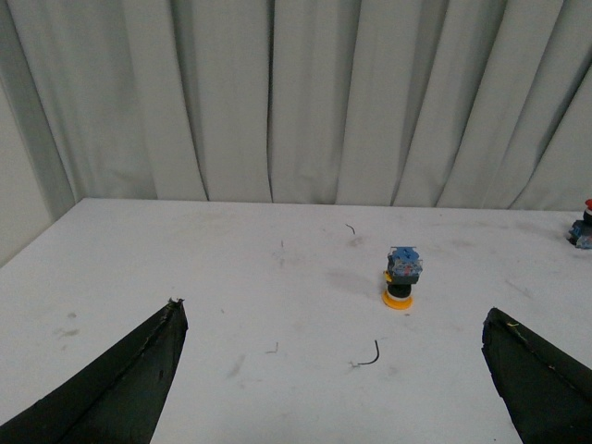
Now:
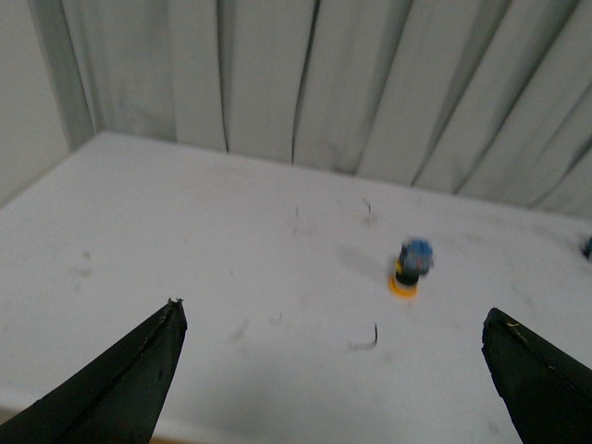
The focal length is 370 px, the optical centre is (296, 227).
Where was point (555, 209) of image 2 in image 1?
[534, 205]
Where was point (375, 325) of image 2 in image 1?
[374, 340]
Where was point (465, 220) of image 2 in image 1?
[449, 228]
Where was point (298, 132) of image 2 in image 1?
[272, 170]
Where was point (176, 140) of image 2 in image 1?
[156, 197]
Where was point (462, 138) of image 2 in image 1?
[429, 150]
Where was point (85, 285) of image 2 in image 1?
[72, 345]
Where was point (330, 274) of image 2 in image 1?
[322, 297]
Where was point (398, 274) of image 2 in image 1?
[389, 286]
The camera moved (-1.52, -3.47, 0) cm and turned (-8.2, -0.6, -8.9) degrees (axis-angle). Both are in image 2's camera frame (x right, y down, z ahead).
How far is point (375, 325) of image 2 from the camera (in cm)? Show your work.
Same point in image 1: (374, 340)
Lens distortion: small
With the camera's turn undone = (374, 340) rotated by (8.2, 0.6, 8.9) degrees = (361, 295)
Disparity in y = 295 - 325 = -30 px
Pixels from centre = 295 - 227 = 68 px
Depth = (focal length * move down - pixels from centre * move ahead) / disparity = (370 * (-3.47) - 68 * 0) / (-30) = (-1283.9 - 0) / (-30) = -1283.9 / (-30) = 42.8 cm
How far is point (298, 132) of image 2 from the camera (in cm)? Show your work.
Same point in image 1: (272, 170)
Lens distortion: small
With the camera's turn undone = (272, 170) rotated by (8.2, 0.6, 8.9) degrees = (289, 112)
Disparity in y = 112 - 132 = -20 px
Pixels from centre = 112 - 227 = -115 px
Depth = (focal length * move down - pixels from centre * move ahead) / disparity = (370 * (-3.47) - (-115) * 0) / (-20) = (-1283.9 - 0) / (-20) = -1283.9 / (-20) = 64.2 cm
